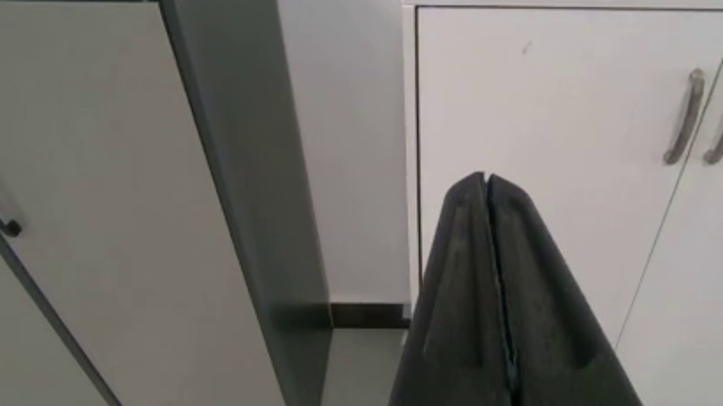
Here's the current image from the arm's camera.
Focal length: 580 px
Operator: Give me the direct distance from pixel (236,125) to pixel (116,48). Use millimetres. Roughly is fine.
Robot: 142
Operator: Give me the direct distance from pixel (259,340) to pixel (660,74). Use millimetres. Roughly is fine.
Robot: 571
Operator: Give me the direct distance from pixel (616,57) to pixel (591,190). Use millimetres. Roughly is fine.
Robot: 146
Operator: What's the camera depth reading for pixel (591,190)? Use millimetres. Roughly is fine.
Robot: 561
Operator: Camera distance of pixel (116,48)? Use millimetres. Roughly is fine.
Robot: 516
